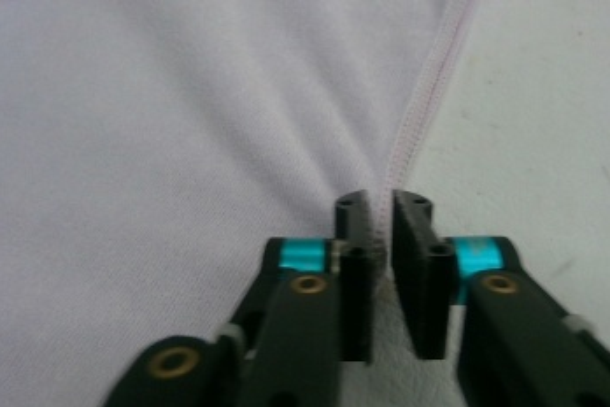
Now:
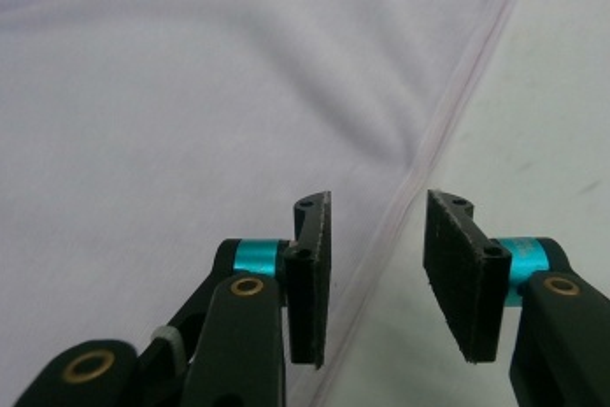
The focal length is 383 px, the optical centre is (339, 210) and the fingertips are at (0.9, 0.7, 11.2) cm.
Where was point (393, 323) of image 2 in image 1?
out of view
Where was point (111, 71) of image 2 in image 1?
out of view
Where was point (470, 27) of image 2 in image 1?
[423, 48]
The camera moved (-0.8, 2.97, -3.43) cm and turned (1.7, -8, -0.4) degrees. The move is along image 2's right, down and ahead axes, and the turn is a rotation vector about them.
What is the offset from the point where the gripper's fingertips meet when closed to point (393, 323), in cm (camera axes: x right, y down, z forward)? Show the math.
In image 1: out of view, so can't triangulate
Depth by eye ≈ 12.1 cm
Right of the camera = (x - centre x) * depth / focal length = (393 - 339) * 12.1 / 383 = 1.7 cm
Down from the camera = (y - centre y) * depth / focal length = (323 - 210) * 12.1 / 383 = 3.6 cm
From the fingertips = (right, down, depth) - fingertips = (1.7, 3.6, 12.1) - (0.9, 0.7, 11.2) = (0.8, 2.9, 0.9) cm
Would the fingertips close on that exact spot? no
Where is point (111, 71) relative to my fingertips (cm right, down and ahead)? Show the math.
In image 1: out of view, so can't triangulate
Depth by eye ≈ 22.1 cm
Right of the camera ≈ -13.3 cm
Down from the camera ≈ -8.1 cm
From the fingertips = (right, down, depth) - fingertips = (-13.3, -8.1, 22.1) - (0.9, 0.7, 11.2) = (-14.2, -8.8, 10.9) cm
Would the fingertips close on that exact spot? no
